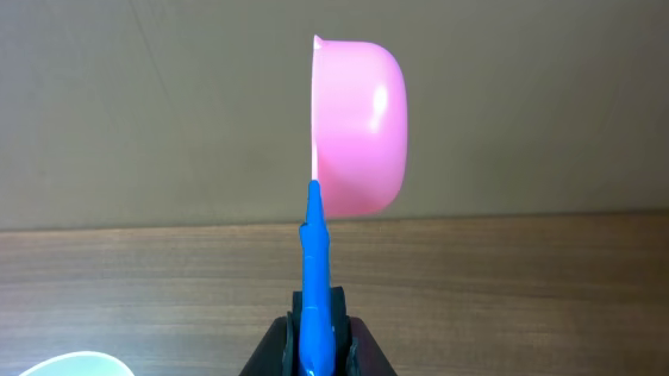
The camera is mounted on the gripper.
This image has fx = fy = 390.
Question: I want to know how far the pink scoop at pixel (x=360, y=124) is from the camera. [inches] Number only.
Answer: 5.0

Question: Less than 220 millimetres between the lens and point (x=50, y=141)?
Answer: No.

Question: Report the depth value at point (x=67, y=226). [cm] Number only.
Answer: 61.6

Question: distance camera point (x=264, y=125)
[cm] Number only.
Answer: 47.1

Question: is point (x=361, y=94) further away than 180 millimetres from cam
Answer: No.

